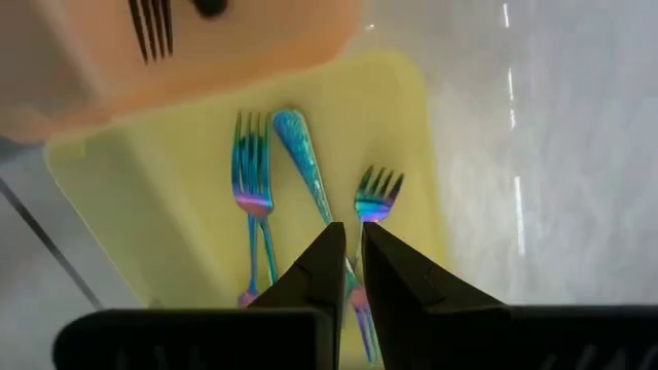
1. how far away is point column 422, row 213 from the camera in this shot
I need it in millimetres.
215 millimetres
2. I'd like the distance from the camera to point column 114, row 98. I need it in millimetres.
216 millimetres
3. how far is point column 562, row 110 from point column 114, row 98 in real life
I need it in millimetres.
263 millimetres
